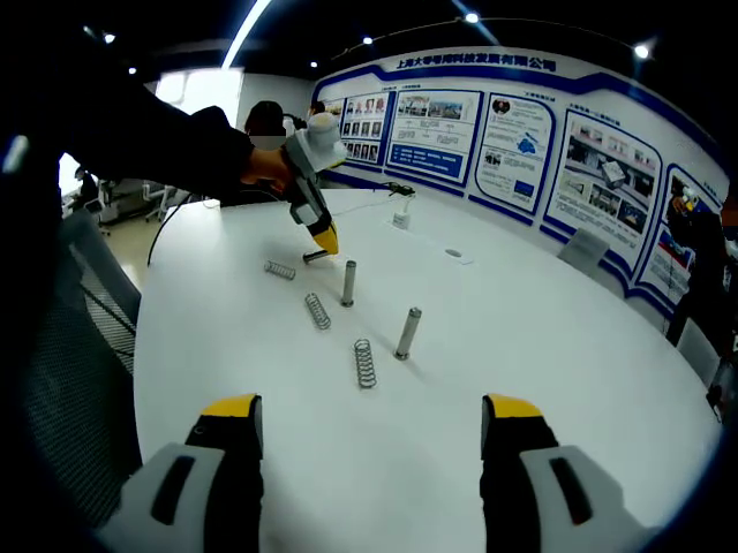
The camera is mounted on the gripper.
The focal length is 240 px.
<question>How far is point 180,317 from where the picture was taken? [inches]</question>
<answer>I'd say 8.6 inches.</answer>
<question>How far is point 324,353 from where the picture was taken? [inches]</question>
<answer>I'd say 8.9 inches.</answer>
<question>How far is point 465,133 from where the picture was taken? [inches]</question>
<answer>I'd say 75.6 inches.</answer>
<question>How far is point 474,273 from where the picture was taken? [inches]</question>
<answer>I'd say 17.9 inches.</answer>
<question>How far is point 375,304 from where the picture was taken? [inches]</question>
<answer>I'd say 12.2 inches.</answer>
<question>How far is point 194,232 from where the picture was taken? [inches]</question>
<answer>I'd say 17.1 inches.</answer>
